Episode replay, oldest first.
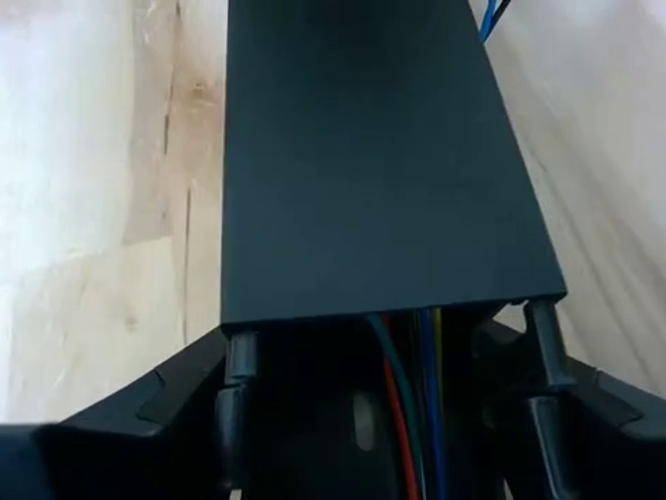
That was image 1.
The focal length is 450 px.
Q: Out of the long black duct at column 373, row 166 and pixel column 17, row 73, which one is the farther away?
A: I think pixel column 17, row 73.
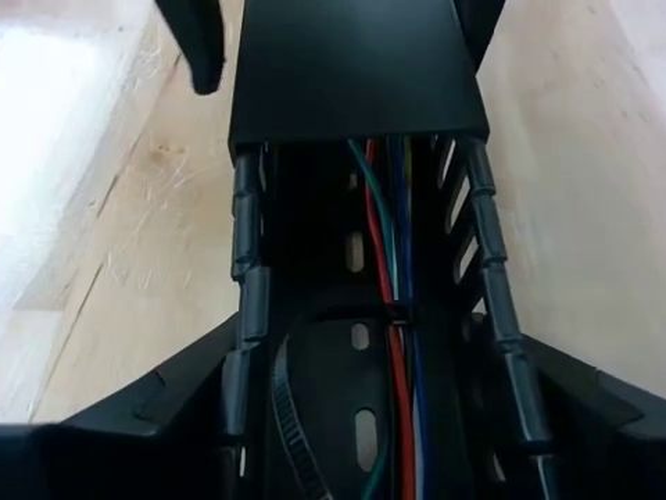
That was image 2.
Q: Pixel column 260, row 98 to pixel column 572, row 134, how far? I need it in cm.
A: Straight line: 11.3 cm.
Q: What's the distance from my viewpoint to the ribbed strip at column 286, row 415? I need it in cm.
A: Its depth is about 10.0 cm.
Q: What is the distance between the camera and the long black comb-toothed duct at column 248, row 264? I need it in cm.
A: It's about 8.0 cm away.
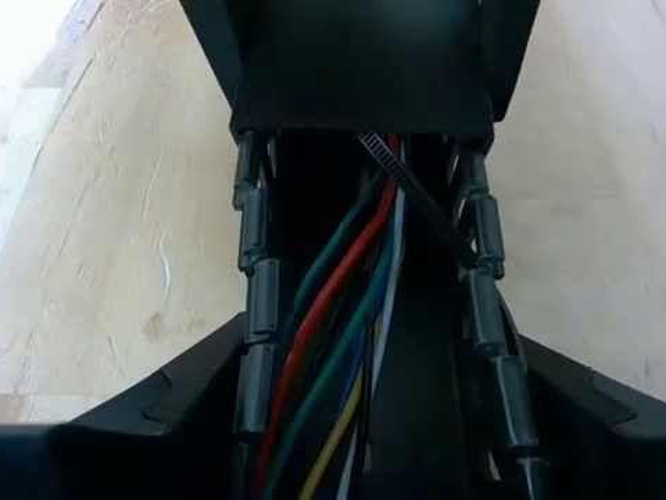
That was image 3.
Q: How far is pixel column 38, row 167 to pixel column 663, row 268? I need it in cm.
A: That's roughly 19.2 cm.
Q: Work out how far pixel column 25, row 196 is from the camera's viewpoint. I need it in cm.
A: Around 13.7 cm.
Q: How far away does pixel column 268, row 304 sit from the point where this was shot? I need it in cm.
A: Its depth is about 7.8 cm.
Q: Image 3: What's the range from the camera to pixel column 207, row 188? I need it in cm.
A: Somewhere near 14.0 cm.
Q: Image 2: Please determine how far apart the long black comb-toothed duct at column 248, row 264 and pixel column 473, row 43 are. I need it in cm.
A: They're about 7.3 cm apart.
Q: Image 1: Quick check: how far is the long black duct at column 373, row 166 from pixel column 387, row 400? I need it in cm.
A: Best guess: 5.4 cm.
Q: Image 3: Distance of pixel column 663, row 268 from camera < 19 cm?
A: yes
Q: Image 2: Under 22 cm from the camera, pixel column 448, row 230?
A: yes
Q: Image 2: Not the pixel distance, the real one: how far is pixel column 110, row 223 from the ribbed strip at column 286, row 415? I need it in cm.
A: Roughly 8.3 cm.
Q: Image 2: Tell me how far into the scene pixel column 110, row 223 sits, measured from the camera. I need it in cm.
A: Roughly 13.7 cm.
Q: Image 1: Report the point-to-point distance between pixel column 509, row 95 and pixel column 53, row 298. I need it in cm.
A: Around 16.1 cm.
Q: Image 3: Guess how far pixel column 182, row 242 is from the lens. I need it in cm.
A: 13.1 cm from the camera.
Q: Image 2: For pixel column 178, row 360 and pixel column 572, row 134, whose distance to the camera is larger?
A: Pixel column 572, row 134, by depth.
